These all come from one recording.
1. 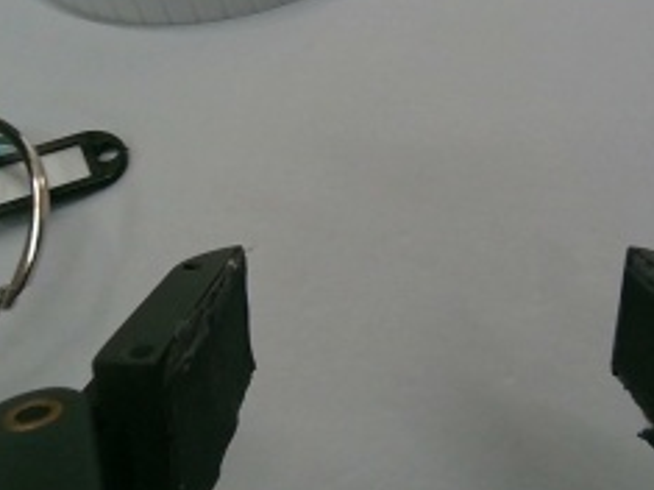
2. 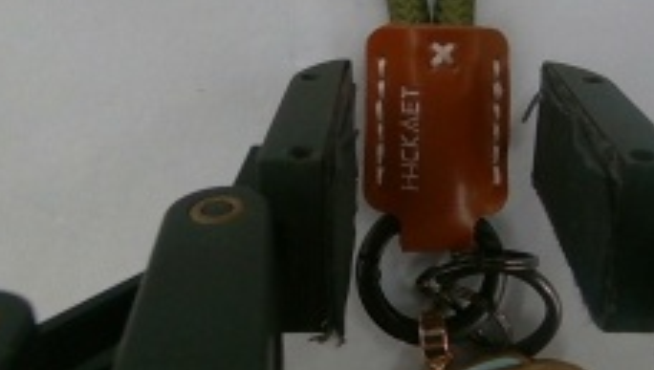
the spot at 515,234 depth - 12.1cm
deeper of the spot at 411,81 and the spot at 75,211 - the spot at 75,211
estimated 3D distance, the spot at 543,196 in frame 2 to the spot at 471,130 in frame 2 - 1.6cm
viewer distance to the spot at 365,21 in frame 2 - 11.2cm
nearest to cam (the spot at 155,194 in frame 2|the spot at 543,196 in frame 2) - the spot at 543,196 in frame 2
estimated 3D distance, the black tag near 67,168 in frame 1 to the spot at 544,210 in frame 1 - 13.7cm
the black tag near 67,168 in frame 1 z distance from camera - 18.5cm
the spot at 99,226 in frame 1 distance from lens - 17.6cm
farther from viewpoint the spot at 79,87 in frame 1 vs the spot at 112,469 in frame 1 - the spot at 79,87 in frame 1
